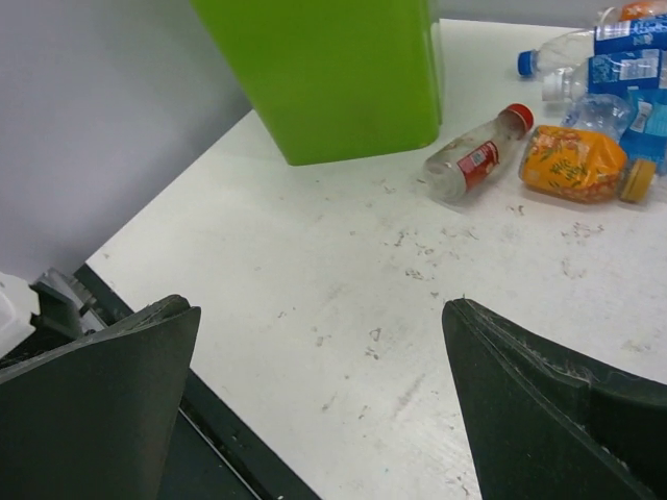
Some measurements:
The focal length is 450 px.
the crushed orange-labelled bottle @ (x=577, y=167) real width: 2.7 inches
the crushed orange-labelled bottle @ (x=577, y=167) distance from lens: 17.5 inches
